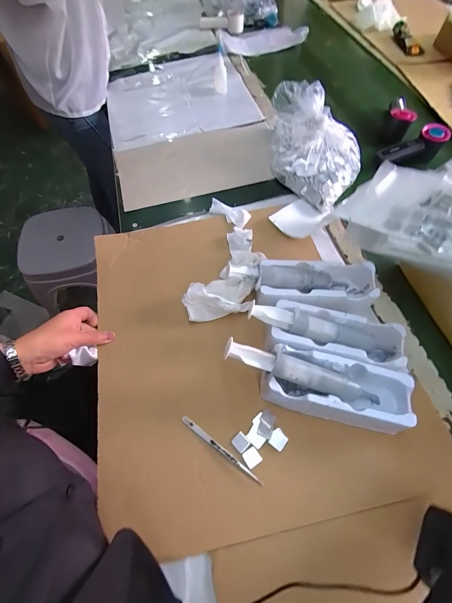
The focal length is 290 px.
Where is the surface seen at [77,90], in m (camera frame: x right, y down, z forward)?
(-0.398, -0.565, 0.741)

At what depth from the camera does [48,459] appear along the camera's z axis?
0.248 metres

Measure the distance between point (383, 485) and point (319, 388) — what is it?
13.7cm

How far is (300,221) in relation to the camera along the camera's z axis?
56.1cm

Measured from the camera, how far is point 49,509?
8.61 inches

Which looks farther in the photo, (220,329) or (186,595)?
(220,329)

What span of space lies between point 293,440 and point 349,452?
7.3 cm

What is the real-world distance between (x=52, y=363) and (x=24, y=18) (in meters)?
0.698

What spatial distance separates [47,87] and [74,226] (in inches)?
15.40

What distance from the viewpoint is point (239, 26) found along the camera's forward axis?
0.998 metres

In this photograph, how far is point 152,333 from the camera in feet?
1.577

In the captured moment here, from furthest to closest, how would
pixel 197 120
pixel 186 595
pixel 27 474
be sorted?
pixel 197 120, pixel 186 595, pixel 27 474

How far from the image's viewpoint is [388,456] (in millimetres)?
384

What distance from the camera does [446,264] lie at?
16.05 inches

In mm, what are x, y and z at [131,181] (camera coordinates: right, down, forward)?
(-231, -294, 684)

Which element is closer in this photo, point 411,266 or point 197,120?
point 411,266

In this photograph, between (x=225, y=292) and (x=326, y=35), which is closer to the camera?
(x=225, y=292)

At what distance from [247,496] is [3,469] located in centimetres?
28.1

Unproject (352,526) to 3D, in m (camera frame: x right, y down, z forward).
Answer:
(0.149, 0.267, 0.352)

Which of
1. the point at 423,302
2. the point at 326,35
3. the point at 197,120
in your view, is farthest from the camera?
the point at 326,35

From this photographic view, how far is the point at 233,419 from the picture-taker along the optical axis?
0.412 meters

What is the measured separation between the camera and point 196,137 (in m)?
0.721

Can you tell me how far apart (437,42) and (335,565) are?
53.93 inches
